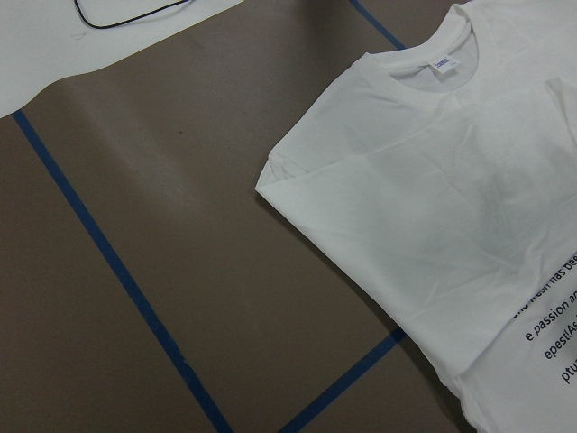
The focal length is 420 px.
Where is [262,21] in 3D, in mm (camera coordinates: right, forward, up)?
(-31, 500, 236)

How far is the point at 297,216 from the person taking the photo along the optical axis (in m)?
0.403

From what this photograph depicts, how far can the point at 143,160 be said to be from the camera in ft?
1.359

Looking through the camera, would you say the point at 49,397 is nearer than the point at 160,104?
Yes

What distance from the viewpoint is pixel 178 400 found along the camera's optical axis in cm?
33.2

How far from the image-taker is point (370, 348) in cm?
36.1

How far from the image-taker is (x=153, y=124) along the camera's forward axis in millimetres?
432

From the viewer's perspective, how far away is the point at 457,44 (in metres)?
0.506

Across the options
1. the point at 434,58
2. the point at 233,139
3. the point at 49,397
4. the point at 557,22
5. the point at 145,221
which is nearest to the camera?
the point at 49,397

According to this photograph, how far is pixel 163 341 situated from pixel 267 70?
30.6 cm

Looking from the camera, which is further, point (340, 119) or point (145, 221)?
point (340, 119)

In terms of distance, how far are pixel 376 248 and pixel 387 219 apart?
0.108 ft

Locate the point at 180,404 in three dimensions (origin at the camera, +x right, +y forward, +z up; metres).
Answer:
(-0.086, 0.332, -0.147)

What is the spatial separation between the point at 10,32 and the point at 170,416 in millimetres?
586

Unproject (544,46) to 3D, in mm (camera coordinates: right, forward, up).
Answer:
(317, 519, 215)

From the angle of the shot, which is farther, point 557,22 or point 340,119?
point 557,22

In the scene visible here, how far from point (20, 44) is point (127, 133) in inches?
12.33

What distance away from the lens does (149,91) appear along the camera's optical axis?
1.467 feet

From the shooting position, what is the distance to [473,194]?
0.424 m

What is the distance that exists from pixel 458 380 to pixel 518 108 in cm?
31.2

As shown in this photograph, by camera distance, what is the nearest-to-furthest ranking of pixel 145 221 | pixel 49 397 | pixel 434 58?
pixel 49 397 < pixel 145 221 < pixel 434 58

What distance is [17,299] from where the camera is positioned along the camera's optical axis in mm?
353

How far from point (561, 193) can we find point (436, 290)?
0.590 feet
